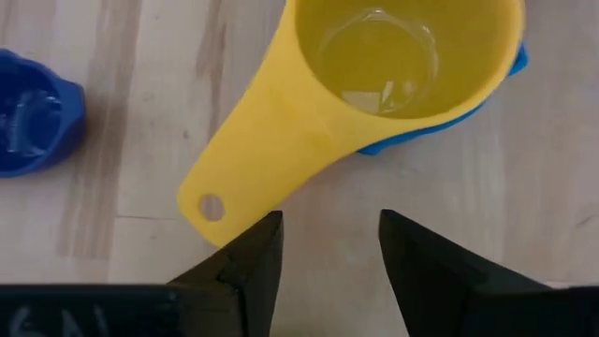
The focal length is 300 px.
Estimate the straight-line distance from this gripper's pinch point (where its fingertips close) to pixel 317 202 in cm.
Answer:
3.4

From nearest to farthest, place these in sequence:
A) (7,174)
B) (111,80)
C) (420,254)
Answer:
1. (420,254)
2. (7,174)
3. (111,80)

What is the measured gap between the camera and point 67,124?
0.130 m

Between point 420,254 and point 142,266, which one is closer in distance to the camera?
point 420,254

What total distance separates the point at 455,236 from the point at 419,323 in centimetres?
7.3

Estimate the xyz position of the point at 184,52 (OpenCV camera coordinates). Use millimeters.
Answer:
(-60, -61, 155)

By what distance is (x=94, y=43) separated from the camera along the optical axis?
0.518 feet

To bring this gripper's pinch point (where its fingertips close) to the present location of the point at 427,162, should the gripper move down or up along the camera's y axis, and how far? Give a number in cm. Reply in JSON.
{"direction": "up", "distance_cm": 2.3}

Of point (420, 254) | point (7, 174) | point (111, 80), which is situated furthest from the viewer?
point (111, 80)

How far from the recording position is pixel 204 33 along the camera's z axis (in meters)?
0.156

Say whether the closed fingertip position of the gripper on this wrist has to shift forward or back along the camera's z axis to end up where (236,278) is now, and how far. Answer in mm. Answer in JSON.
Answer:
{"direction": "back", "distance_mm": 49}

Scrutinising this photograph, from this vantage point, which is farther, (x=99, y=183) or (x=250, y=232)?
(x=99, y=183)

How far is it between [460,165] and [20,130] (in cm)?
21.1

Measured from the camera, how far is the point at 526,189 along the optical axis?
139mm

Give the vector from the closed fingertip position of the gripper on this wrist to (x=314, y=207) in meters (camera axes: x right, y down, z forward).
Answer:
(-0.005, -0.002, 0.033)

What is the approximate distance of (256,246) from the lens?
0.245 feet

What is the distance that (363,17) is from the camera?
0.142m

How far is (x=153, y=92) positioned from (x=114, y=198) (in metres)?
0.057

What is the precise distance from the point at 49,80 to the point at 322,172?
0.132 metres

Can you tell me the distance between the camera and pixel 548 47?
0.480 feet

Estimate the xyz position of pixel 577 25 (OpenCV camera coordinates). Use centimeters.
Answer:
(13.5, -7.1, 14.7)

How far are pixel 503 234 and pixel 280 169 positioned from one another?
108 millimetres

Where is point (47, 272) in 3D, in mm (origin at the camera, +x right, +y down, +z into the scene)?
(-123, 49, 145)

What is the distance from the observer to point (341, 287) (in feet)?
0.452

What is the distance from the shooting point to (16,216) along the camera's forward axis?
0.149 meters

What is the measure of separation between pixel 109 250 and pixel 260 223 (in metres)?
0.099
